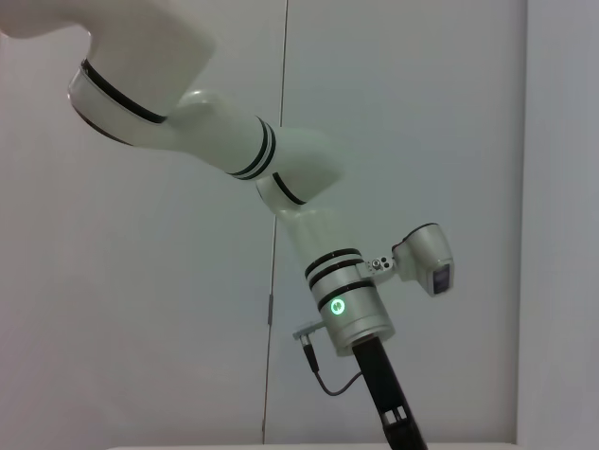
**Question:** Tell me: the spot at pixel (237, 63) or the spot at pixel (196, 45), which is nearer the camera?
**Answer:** the spot at pixel (196, 45)

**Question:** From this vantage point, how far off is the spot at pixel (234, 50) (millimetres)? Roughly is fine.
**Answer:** about 822mm

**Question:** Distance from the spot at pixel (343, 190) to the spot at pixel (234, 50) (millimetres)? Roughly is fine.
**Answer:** about 254mm

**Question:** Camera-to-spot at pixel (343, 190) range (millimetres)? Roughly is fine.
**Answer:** about 842mm

